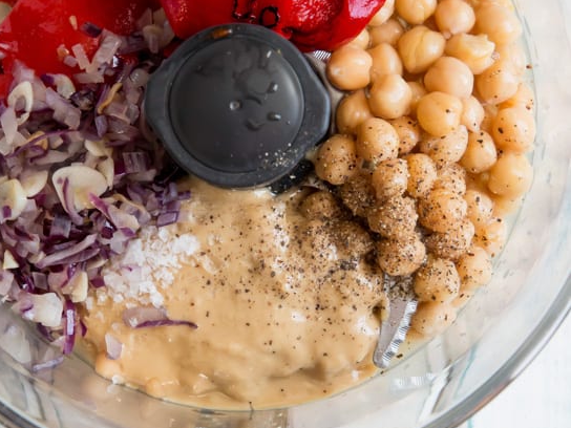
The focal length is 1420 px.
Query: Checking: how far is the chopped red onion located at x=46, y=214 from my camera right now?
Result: about 39.0 cm
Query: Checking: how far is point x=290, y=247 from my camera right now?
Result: about 38.2 cm
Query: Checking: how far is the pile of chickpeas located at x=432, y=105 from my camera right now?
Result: about 38.1 cm
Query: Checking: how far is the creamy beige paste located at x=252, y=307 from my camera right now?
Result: about 38.2 cm
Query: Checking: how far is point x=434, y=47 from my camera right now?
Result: about 38.8 cm
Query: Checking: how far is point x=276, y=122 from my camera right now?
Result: about 36.8 cm
